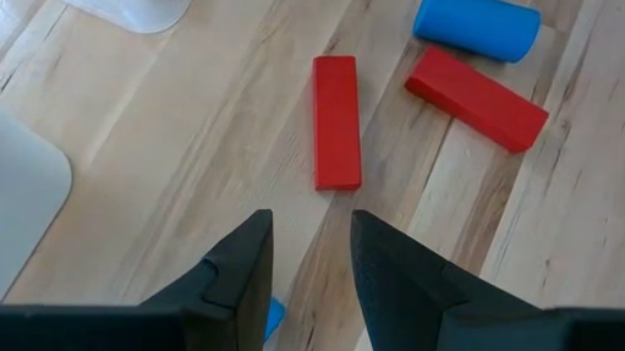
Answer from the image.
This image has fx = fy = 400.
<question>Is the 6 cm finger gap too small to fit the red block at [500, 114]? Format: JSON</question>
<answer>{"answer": false}</answer>
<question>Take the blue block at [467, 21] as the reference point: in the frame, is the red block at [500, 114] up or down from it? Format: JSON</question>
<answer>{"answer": "down"}</answer>
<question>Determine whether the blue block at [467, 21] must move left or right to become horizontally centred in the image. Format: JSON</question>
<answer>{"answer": "left"}</answer>
